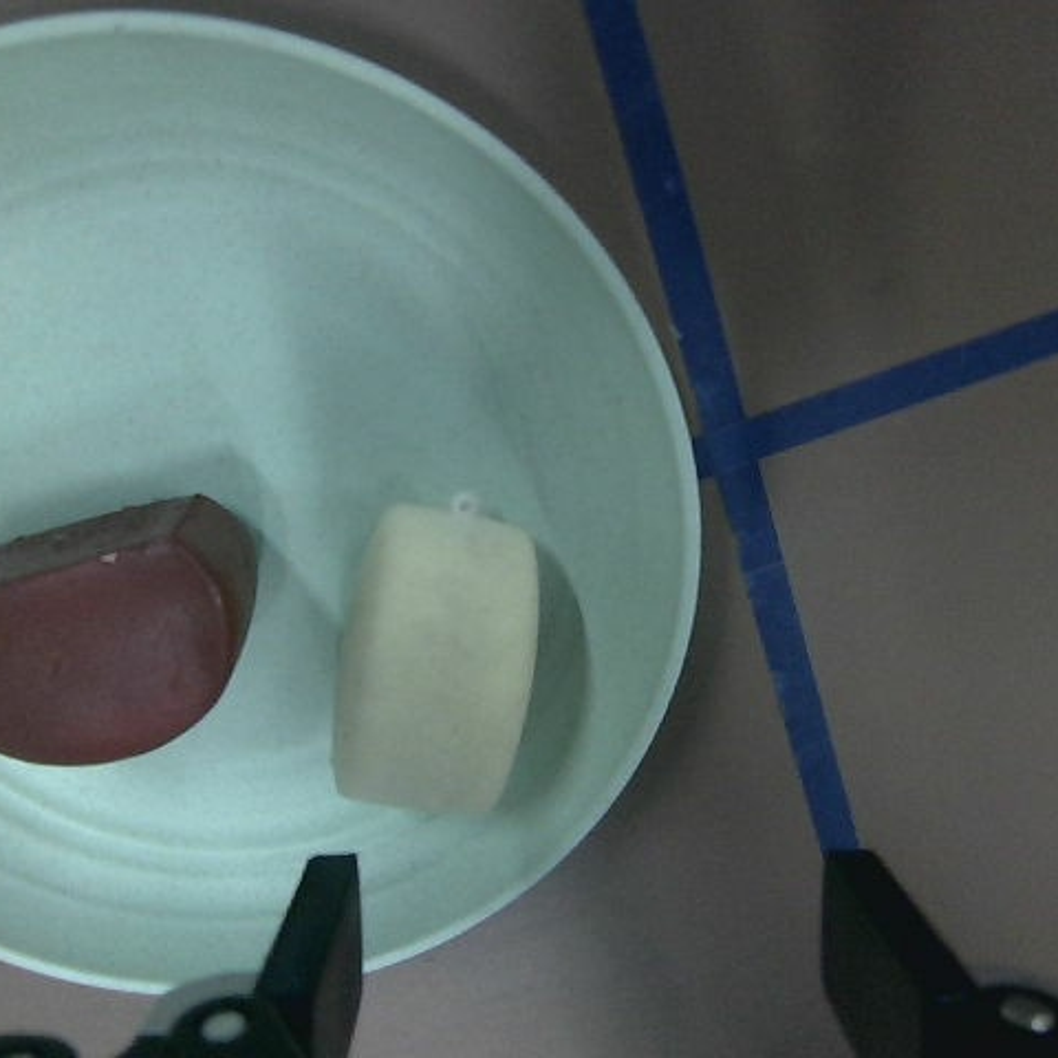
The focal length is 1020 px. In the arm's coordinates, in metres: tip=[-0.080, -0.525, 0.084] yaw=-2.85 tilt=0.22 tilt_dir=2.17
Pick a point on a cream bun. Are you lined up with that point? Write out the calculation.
Cream bun: pixel (444, 655)
Spot straight below the gripper: (540, 686)
Error right in the image ~ -0.021 m
Error up in the image ~ 0.016 m
Image right, in the arm's axes = (cos(yaw), sin(yaw)) = (cos(-2.85), sin(-2.85)) = (-0.958, -0.287)
Image up, in the arm's axes = (-sin(yaw), cos(yaw)) = (0.287, -0.958)
Move = error right * image right + error up * image up = -0.021 * (-0.958, -0.287) + 0.016 * (0.287, -0.958) = (0.025, -0.009) m
Goal = tip + move = (-0.080, -0.525) + (0.025, -0.009) = (-0.055, -0.534) m
Distance to move = sqrt(0.025**2 + (-0.009)**2) = 0.027 m
Lined up (within 0.02 m)? 0.027 >= 0.02, so no
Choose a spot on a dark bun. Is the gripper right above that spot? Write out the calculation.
Dark bun: pixel (71, 655)
Spot straight below the gripper: (540, 686)
Error right in the image ~ -0.089 m
Error up in the image ~ 0.028 m
Image right, in the arm's axes = (cos(yaw), sin(yaw)) = (cos(-2.85), sin(-2.85)) = (-0.958, -0.287)
Image up, in the arm's axes = (-sin(yaw), cos(yaw)) = (0.287, -0.958)
Move = error right * image right + error up * image up = -0.089 * (-0.958, -0.287) + 0.028 * (0.287, -0.958) = (0.093, -0.001) m
Goal = tip + move = (-0.080, -0.525) + (0.093, -0.001) = (0.013, -0.526) m
Distance to move = sqrt(0.093**2 + (-0.001)**2) = 0.093 m
Lined up (within 0.02 m)? 0.093 >= 0.02, so no
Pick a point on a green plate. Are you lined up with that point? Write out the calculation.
Green plate: pixel (239, 197)
Spot straight below the gripper: (540, 686)
Error right in the image ~ -0.058 m
Error up in the image ~ 0.106 m
Image right, in the arm's axes = (cos(yaw), sin(yaw)) = (cos(-2.85), sin(-2.85)) = (-0.958, -0.287)
Image up, in the arm's axes = (-sin(yaw), cos(yaw)) = (0.287, -0.958)
Move = error right * image right + error up * image up = -0.058 * (-0.958, -0.287) + 0.106 * (0.287, -0.958) = (0.086, -0.085) m
Goal = tip + move = (-0.080, -0.525) + (0.086, -0.085) = (0.006, -0.610) m
Distance to move = sqrt(0.086**2 + (-0.085)**2) = 0.121 m
Lined up (within 0.02 m)? 0.121 >= 0.02, so no
